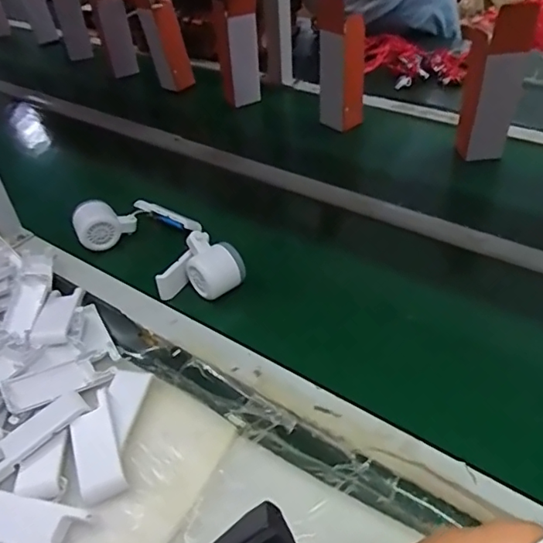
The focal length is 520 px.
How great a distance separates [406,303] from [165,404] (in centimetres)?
42.8

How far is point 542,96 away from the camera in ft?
3.381

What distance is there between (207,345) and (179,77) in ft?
2.492

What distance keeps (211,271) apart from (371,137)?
592 millimetres

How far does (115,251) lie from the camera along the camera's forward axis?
30.53 inches

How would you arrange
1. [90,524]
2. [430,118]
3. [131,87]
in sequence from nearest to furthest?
[90,524] < [430,118] < [131,87]

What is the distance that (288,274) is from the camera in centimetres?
82.8

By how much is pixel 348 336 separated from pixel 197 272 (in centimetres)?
28.6

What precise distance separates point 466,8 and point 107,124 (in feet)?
4.976

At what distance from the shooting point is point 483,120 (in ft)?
2.746

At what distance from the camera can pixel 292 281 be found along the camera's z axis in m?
0.822

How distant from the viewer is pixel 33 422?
494 millimetres

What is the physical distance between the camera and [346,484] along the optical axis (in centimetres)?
46.0

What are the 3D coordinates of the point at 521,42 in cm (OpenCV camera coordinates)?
(37.3, -34.2, 78.1)

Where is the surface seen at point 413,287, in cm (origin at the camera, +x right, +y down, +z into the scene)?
(21.7, 2.4, 80.3)

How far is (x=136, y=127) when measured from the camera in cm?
101.1

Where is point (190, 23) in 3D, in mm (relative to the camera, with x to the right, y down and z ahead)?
(-197, -603, 1276)

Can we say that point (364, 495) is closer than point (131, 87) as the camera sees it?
Yes

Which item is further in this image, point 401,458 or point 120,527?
point 401,458

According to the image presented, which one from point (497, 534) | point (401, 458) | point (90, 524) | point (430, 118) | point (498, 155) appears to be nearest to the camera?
point (497, 534)

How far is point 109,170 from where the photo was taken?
1038 millimetres

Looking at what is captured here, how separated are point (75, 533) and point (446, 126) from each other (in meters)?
0.922

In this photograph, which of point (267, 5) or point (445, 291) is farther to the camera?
point (267, 5)
